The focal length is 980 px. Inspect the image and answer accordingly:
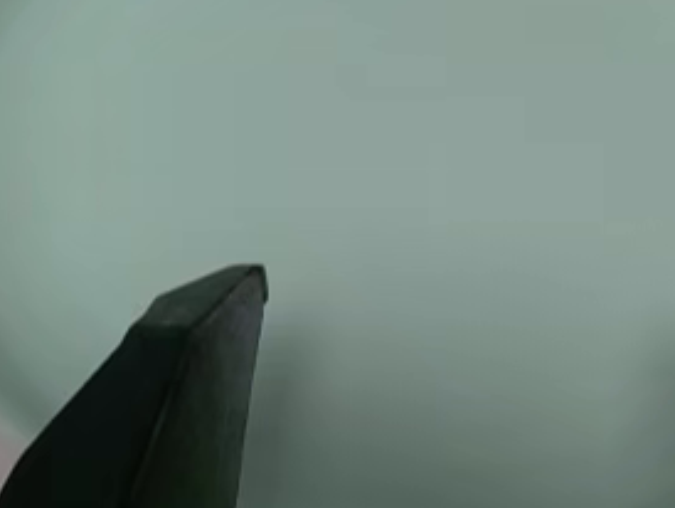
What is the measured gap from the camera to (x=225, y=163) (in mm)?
187

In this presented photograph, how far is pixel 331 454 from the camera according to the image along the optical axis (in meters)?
0.158

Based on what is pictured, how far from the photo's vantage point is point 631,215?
7.10 inches

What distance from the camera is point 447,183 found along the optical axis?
7.32 inches

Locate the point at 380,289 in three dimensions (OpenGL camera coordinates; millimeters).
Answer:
(8, -6, -173)

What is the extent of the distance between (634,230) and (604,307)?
18 mm

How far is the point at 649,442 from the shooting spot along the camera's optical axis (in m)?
0.157

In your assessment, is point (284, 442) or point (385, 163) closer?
point (284, 442)

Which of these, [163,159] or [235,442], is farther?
[163,159]

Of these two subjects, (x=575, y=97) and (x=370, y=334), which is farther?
(x=575, y=97)

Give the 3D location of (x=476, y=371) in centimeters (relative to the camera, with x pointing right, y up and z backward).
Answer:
(2.4, -2.0, -16.5)

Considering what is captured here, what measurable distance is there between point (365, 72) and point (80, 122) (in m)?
0.058

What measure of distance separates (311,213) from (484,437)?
0.053 m

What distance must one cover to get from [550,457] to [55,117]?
4.29 inches

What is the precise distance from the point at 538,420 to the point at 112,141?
93mm

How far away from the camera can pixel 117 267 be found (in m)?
0.172

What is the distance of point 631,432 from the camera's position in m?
0.158

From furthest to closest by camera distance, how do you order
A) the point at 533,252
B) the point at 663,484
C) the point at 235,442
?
the point at 533,252, the point at 663,484, the point at 235,442

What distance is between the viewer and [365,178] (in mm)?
187

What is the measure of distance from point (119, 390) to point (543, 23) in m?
0.146

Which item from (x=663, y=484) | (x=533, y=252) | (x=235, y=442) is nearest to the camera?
(x=235, y=442)

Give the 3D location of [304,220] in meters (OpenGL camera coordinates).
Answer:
(-0.006, 0.006, -0.181)

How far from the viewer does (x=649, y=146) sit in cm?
18.8
